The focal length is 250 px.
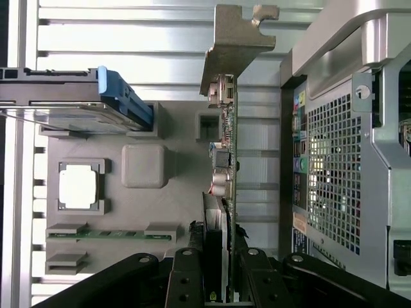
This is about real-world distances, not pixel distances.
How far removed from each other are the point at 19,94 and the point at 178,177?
0.18 metres

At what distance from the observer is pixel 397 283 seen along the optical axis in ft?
0.45

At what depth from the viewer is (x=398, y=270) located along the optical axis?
0.452 ft

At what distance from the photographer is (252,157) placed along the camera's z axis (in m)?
0.31

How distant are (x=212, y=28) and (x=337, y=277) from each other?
0.30 meters

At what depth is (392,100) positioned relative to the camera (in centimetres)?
15.5

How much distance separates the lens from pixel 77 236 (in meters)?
0.27

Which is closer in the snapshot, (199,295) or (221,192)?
(199,295)

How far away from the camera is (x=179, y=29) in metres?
0.31

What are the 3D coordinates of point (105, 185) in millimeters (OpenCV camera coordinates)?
(-118, 34, 301)

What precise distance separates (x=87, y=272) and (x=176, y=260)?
10.11 inches

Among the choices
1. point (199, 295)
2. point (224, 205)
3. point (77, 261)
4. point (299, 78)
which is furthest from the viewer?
point (77, 261)

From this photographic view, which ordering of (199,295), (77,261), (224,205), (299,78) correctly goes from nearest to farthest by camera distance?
(199,295) → (224,205) → (299,78) → (77,261)

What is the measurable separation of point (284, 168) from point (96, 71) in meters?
0.22

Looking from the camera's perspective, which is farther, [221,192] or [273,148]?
[273,148]

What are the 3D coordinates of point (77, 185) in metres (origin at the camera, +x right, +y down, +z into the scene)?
(-0.144, 0.033, 0.285)

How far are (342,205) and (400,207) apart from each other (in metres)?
0.05

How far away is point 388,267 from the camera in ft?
0.46

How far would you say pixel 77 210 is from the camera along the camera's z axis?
0.946 ft

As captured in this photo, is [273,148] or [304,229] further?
[273,148]

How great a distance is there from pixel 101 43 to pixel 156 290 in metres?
0.31

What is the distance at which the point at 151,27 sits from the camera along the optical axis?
31.1cm

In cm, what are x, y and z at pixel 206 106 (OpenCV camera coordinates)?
(0.2, -6.1, 30.3)
